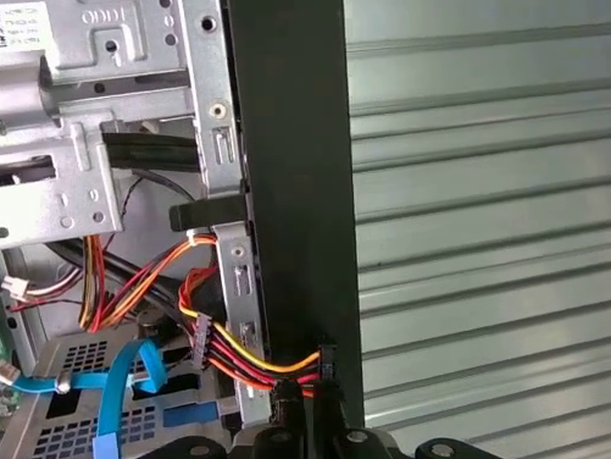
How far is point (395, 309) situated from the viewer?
0.398 metres

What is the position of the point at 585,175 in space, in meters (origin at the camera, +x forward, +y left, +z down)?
(0.405, -0.228, -0.044)

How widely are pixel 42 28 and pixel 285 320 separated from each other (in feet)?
0.396

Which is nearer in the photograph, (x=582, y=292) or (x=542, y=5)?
(x=542, y=5)

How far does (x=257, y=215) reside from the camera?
0.516 ft

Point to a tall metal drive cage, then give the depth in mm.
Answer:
[67,105], 142 mm

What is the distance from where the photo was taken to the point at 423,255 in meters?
0.388

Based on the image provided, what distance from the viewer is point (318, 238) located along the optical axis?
0.544 feet

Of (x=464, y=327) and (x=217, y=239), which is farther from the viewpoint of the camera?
(x=464, y=327)

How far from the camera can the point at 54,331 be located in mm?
320

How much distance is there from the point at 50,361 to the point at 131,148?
197 mm

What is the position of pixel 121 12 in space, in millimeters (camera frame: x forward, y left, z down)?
(138, 55, -65)

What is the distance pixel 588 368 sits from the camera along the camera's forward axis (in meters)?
0.475

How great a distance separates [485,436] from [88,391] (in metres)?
0.373

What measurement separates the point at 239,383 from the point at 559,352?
1.257 ft

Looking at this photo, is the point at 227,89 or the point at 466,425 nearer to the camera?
the point at 227,89

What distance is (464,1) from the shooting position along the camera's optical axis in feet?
1.090

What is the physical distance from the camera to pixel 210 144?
151 millimetres
